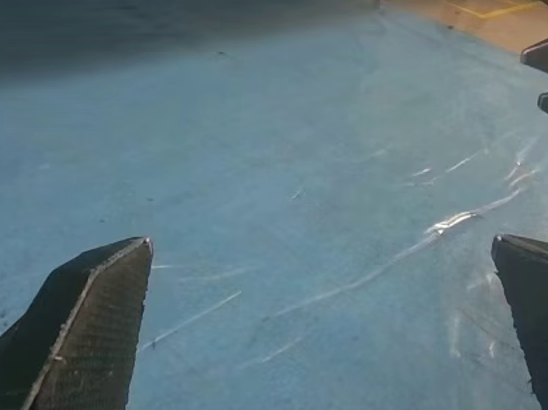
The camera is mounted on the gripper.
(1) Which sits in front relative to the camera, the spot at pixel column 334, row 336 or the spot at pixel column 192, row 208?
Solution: spot at pixel column 334, row 336
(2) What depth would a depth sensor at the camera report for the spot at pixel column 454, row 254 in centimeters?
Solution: 26.5
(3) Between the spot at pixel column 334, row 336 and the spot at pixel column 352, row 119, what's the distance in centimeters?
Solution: 20.8
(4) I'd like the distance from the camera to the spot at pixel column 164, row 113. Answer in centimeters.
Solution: 34.3
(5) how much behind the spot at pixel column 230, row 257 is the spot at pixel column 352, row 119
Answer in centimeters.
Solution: 14.2
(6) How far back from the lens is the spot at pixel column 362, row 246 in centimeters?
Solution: 25.9
